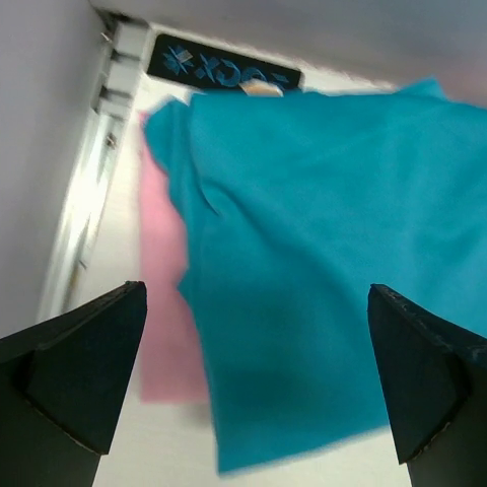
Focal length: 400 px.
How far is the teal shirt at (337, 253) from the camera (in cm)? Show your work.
Physical size ≈ 22.2 cm
Opposite edges: (329, 95), (348, 437)
Size in pixels = √((348 − 329)² + (437 − 95)²) = 343 px
Distance = focal length × physical size ÷ size in pixels = 400 × 22.2 ÷ 343 = 25.9 cm
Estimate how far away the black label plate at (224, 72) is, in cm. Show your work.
Physical size ≈ 2.7 cm
Opposite edges: (220, 88), (230, 52)
Size in pixels = √((230 − 220)² + (88 − 52)²) = 37 px
Distance = focal length × physical size ÷ size in pixels = 400 × 2.7 ÷ 37 = 29.2 cm
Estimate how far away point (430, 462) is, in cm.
9.1
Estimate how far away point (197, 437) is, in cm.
27.1
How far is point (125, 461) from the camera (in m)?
0.268
